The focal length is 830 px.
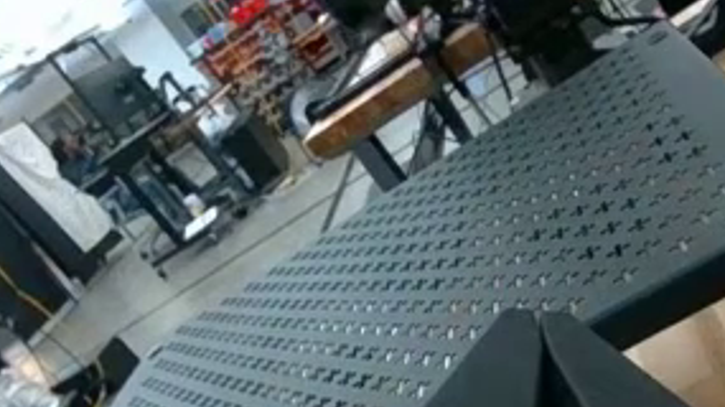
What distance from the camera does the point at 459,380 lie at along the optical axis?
0.269ft

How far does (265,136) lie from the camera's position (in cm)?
451.8

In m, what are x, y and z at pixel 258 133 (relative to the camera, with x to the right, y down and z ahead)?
(-0.535, -0.370, 4.506)

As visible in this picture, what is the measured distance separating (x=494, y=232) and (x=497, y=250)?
0.052 ft

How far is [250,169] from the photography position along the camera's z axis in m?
4.51

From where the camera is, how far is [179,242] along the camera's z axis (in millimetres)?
4239

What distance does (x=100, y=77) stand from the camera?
4.47 m

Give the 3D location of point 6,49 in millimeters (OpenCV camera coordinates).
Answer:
(-1797, -786, 4497)

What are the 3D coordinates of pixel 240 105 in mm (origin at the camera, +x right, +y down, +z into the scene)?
(-628, -518, 4513)

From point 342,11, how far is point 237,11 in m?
4.01

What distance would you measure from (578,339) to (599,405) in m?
0.02

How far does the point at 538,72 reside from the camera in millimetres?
705

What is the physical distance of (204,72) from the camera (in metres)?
4.48

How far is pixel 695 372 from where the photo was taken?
0.37 meters

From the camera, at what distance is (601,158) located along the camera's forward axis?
0.961 ft
